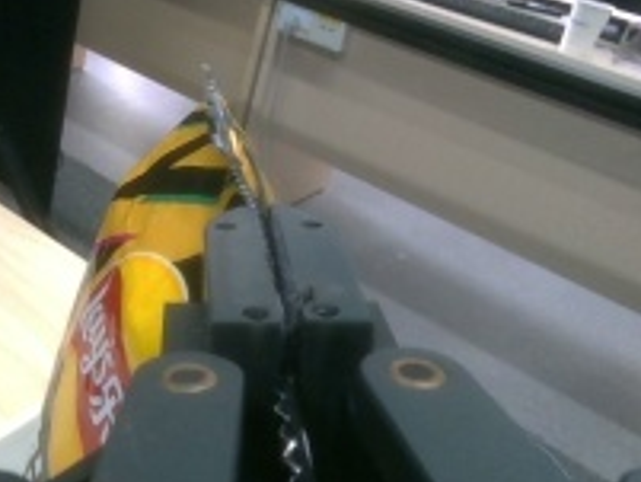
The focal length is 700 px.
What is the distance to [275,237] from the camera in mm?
105

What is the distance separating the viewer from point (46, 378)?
43.8 cm

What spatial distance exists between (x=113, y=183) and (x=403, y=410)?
2.028 m

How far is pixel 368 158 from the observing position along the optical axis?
164.5 cm

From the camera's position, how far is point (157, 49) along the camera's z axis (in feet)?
6.021

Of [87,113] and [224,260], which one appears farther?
[87,113]

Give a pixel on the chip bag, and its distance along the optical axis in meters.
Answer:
[141,301], 0.133 meters

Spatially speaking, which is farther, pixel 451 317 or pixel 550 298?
pixel 550 298

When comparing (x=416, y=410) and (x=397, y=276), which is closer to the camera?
(x=416, y=410)

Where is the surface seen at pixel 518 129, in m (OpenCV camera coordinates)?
(0.385, -0.224, 1.464)

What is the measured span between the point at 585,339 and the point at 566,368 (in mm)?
175

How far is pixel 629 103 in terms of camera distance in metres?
0.946

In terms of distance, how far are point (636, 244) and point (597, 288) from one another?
4.72 inches

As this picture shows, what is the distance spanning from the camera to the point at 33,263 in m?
0.538

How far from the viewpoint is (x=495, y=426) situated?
6.7 centimetres

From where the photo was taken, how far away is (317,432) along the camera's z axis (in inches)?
3.25

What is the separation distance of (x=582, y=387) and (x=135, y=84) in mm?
1926

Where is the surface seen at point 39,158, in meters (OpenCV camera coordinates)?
(-0.610, -0.181, 1.430)
